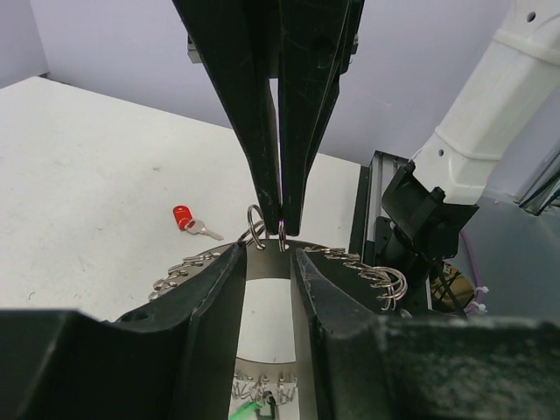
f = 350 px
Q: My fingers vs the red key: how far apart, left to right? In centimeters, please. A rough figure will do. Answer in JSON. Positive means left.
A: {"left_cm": 13}
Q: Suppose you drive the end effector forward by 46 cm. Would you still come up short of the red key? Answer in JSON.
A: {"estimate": false}
